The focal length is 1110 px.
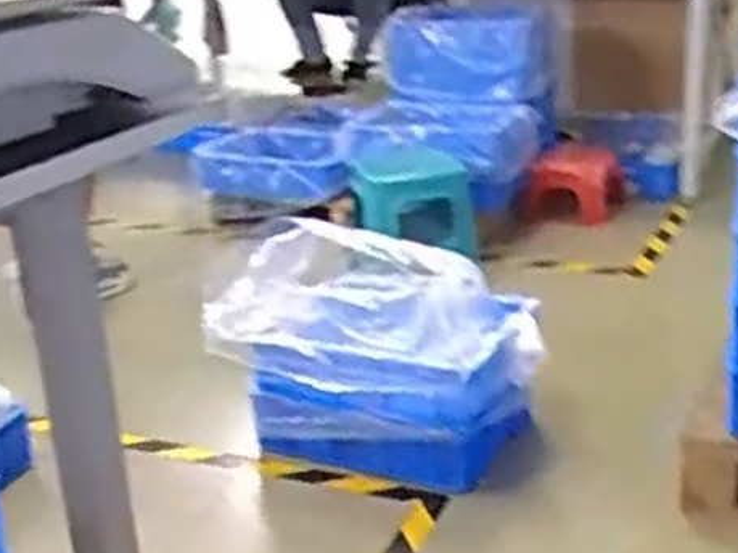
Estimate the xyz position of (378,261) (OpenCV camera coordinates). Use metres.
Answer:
(0.018, -0.028, 1.997)

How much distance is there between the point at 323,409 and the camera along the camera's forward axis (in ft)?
5.651

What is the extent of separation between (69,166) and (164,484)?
114.7cm

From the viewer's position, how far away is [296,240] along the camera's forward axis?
6.201ft

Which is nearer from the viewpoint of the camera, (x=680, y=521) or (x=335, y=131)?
(x=680, y=521)

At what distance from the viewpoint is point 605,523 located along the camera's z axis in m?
1.647

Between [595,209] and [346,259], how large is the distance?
3.090 feet

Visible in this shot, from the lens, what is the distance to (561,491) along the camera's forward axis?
1.731 meters

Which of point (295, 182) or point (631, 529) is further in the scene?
point (295, 182)

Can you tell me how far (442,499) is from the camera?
1.723 m

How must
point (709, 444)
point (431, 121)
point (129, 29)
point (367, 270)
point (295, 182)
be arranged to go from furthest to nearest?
point (295, 182)
point (431, 121)
point (367, 270)
point (709, 444)
point (129, 29)

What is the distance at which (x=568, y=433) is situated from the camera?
188.4 centimetres

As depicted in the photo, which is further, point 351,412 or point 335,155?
point 335,155

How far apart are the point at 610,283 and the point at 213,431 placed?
92.4 cm

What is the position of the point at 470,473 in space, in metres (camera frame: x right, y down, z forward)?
(0.160, 0.311, 1.746)

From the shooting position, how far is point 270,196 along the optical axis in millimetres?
2970

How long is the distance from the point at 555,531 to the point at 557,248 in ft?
3.511

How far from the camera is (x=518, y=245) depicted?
2.645m

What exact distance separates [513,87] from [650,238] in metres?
0.528

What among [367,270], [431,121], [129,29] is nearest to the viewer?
[129,29]

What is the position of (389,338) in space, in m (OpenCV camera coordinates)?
(0.033, 0.095, 1.704)

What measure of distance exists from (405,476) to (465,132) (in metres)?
1.109

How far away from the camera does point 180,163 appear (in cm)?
287.3
